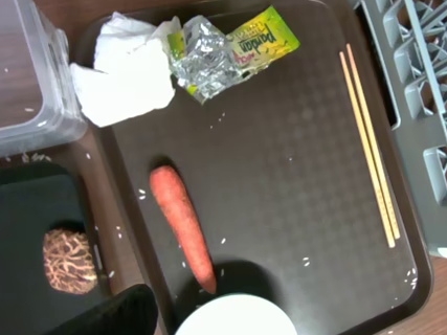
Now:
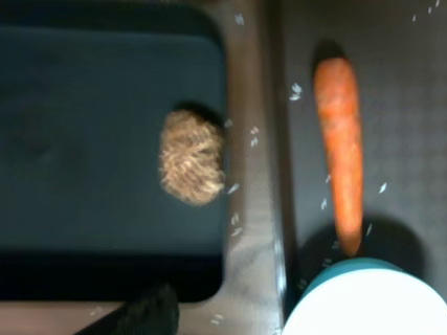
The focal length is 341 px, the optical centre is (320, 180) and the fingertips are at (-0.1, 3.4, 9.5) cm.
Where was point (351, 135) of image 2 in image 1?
[183, 213]
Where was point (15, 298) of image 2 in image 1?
out of view
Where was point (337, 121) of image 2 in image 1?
[171, 206]
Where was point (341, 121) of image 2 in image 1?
[174, 206]
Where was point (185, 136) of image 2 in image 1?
[60, 247]
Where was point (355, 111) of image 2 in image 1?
[182, 196]
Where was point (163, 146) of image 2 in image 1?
[46, 256]
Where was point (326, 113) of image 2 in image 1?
[162, 203]
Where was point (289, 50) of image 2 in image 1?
[129, 168]
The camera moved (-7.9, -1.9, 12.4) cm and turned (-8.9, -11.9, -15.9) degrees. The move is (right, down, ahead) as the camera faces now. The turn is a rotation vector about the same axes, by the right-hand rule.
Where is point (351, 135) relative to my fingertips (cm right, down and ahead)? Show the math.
In image 1: (183, 213)
Lens distortion: small
With the camera's turn undone = (183, 213) rotated by (8.9, 11.9, 15.9) degrees = (262, 133)
Disparity in x = 262 - 351 = -89 px
Pixels from centre = 262 - 320 = -58 px
Depth = (focal length * move right - pixels from centre * move ahead) / disparity = (341 * (-7.9) - (-58) * 12.4) / (-89) = (-2693.9 - (-719.2)) / (-89) = -1974.7 / (-89) = 22.2 cm
Right of the camera = (x - centre x) * depth / focal length = (351 - 320) * 22.2 / 341 = 2.0 cm
Down from the camera = (y - centre y) * depth / focal length = (135 - 180) * 22.2 / 341 = -2.9 cm
From the fingertips = (right, down, depth) - fingertips = (2.0, -2.9, 22.2) - (-0.1, 3.4, 9.5) = (2.1, -6.3, 12.7) cm
Between the fingers? no
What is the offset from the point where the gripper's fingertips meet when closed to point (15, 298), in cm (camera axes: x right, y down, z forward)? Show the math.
In image 1: out of view, so can't triangulate
Estimated depth ≈ 22.8 cm
Right of the camera ≈ -20.7 cm
Down from the camera ≈ 8.0 cm
From the fingertips = (right, down, depth) - fingertips = (-20.7, 8.0, 22.8) - (-0.1, 3.4, 9.5) = (-20.6, 4.6, 13.3) cm
Between the fingers? no
